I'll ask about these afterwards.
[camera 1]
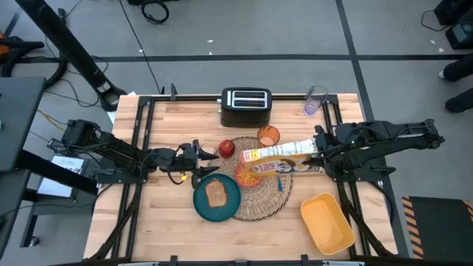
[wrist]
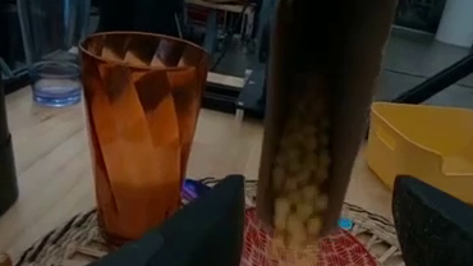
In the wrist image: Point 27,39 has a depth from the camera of 553 millimeters.
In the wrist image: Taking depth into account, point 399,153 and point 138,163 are 293 millimeters apart.
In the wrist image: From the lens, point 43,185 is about 415 millimeters away.
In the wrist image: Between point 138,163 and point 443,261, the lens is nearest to point 443,261.
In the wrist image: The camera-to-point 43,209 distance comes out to 385 millimeters.
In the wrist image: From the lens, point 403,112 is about 540 millimeters away.
